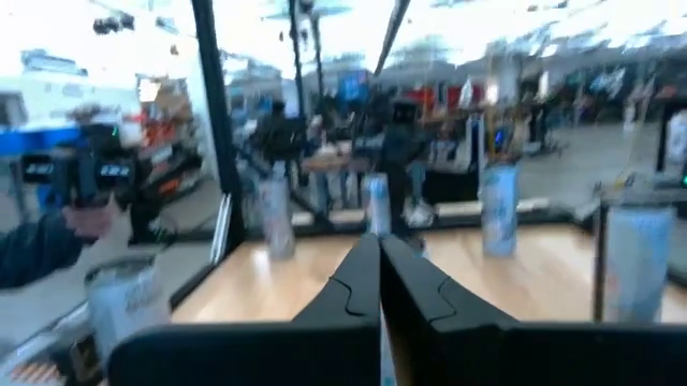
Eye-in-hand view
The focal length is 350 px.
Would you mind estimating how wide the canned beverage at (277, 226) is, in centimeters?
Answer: Looks like 5.4 cm.
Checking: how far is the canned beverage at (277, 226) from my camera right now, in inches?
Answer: 26.5 in from the camera.
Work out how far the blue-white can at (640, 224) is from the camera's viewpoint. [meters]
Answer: Roughly 0.268 m.
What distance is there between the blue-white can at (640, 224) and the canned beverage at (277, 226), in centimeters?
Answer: They're about 54.2 cm apart.
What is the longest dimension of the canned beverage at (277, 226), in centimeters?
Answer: My estimate is 15.4 cm.
